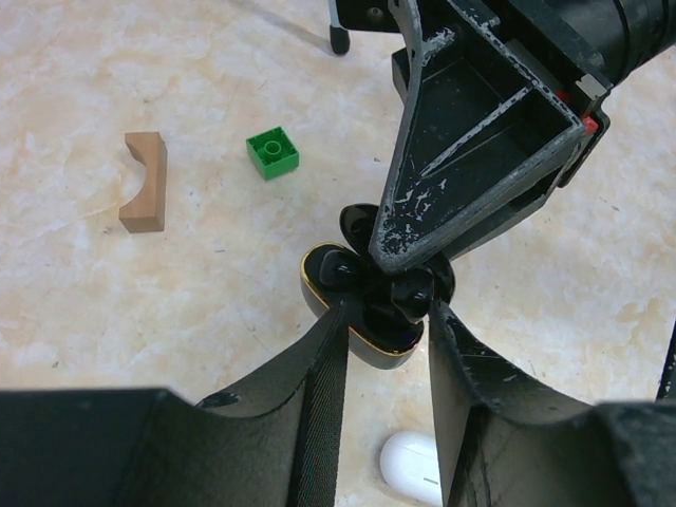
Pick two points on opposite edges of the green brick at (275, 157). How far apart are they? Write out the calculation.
Physical size ~ 3.8 cm
Opposite edges: (265, 132), (282, 173)
Size in pixels = sqrt((282 - 265)**2 + (173 - 132)**2) = 44 px
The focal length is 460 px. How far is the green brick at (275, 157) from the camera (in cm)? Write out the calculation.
Depth = focal length * physical size / size in pixels = 460 * 3.8 / 44 = 39.7 cm
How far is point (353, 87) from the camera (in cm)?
44.2
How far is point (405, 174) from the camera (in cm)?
16.0
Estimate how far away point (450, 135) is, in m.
0.163
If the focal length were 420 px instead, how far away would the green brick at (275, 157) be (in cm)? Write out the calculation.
Depth = focal length * physical size / size in pixels = 420 * 3.8 / 44 = 36.3 cm
